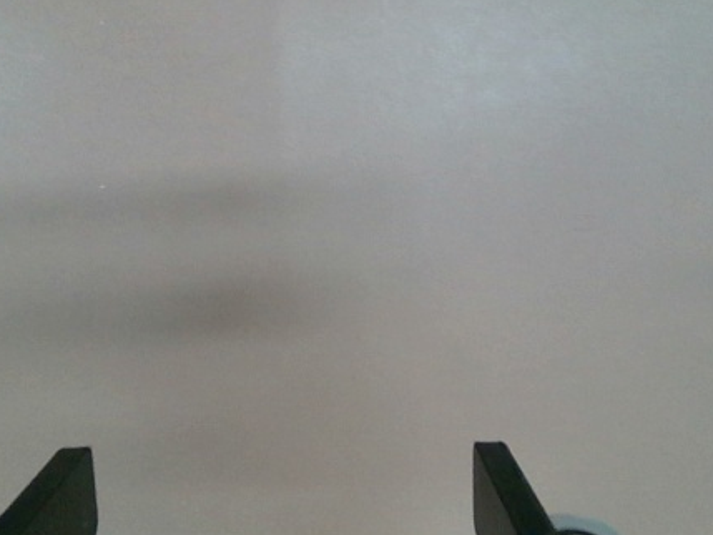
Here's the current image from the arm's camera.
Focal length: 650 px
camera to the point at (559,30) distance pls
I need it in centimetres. 49.1
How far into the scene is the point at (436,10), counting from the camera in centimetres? 48.6
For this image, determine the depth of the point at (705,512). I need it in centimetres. 59.4
